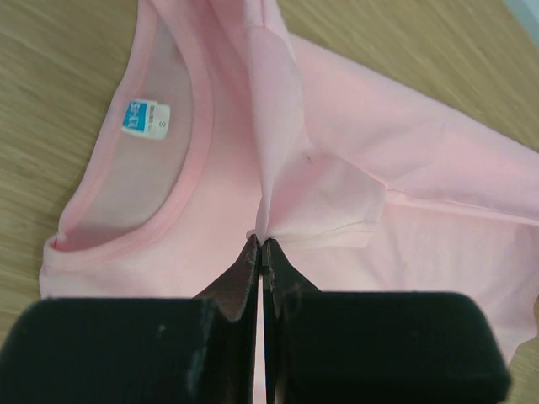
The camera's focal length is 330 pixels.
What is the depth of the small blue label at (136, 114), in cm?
22.0
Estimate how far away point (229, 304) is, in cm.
7.5
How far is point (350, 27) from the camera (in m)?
0.276
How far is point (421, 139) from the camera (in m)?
0.322
